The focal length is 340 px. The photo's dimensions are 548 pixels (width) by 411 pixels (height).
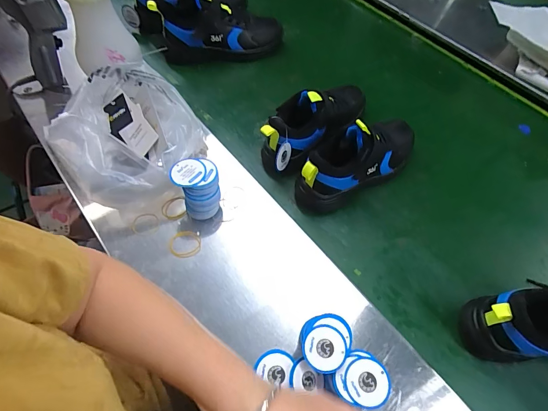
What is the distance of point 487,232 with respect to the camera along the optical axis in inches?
20.67

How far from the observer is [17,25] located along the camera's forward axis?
72.1 centimetres

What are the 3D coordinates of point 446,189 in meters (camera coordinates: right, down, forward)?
(0.291, -0.028, 0.564)

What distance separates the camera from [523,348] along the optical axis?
39.3cm

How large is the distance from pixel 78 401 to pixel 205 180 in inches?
11.43

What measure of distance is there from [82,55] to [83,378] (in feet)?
1.914

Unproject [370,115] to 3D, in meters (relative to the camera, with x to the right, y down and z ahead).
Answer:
(0.195, -0.183, 0.678)

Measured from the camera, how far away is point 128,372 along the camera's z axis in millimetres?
429

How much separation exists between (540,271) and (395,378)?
0.925 ft

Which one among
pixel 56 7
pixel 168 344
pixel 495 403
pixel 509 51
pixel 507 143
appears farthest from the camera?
pixel 509 51

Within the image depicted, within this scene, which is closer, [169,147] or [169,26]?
[169,147]

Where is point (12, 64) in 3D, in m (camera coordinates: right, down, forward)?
(-0.573, -0.311, 0.757)

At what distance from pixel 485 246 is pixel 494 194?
0.344 ft

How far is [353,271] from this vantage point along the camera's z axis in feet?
1.655

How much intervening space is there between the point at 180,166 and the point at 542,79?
27.09 inches

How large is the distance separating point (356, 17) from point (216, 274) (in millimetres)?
792

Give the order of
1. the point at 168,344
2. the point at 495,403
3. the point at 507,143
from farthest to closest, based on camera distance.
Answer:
the point at 507,143
the point at 495,403
the point at 168,344

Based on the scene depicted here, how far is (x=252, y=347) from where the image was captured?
0.422 metres

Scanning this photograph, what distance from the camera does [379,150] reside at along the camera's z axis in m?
0.516

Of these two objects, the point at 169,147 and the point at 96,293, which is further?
the point at 169,147

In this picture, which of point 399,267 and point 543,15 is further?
point 543,15

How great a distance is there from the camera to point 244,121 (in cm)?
65.9

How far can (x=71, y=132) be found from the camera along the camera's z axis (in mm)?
475
